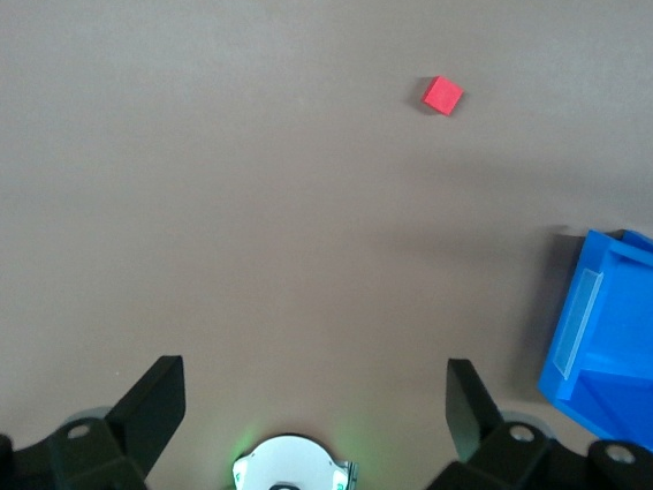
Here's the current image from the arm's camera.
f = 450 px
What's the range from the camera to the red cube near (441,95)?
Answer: Roughly 54.4 centimetres
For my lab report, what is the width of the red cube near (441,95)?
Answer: Roughly 3.8 centimetres
